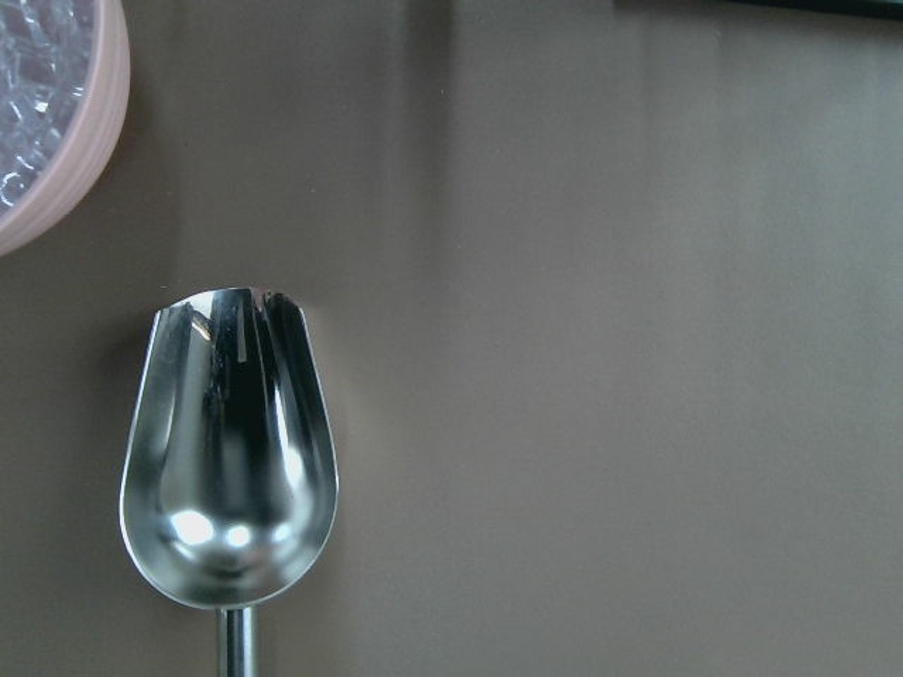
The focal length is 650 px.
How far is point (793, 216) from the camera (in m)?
0.350
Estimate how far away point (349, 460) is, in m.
0.338
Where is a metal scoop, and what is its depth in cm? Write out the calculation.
Pixel: (230, 492)
Edge pixels: (210, 608), (262, 291)
Span in pixels = sqrt((262 - 210)^2 + (608 - 291)^2) = 321 px
True span ≈ 14.8 cm
Depth = focal length * true span / span in pixels = 650 * 14.8 / 321 = 30.0 cm
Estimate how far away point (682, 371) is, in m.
0.348
